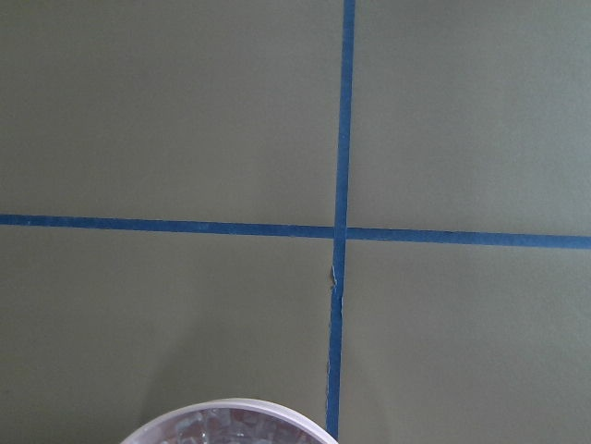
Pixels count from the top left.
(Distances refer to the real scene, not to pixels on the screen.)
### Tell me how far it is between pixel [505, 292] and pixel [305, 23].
approx. 29.2 cm

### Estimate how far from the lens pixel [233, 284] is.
approx. 37.0 cm

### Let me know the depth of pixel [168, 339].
approx. 37.1 cm

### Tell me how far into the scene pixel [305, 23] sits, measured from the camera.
approx. 39.3 cm

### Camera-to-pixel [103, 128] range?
approx. 40.3 cm

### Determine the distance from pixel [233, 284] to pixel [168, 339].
approx. 7.4 cm

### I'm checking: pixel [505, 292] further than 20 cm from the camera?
yep

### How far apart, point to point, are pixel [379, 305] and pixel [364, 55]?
approx. 22.0 cm

